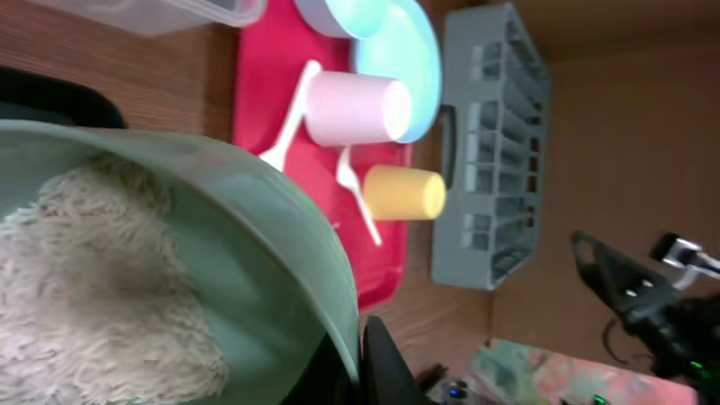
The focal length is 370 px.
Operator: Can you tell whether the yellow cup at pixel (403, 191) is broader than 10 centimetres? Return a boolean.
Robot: False
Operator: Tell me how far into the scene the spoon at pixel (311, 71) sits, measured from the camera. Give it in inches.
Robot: Approximately 13.8 inches.
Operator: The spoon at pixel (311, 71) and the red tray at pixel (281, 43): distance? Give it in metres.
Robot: My estimate is 0.036 metres.
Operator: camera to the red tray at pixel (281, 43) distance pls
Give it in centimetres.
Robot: 33.4 centimetres or so.
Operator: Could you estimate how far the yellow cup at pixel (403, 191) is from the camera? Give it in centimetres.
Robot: 43.4 centimetres.
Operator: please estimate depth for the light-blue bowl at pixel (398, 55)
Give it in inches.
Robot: Roughly 19.3 inches from the viewpoint.
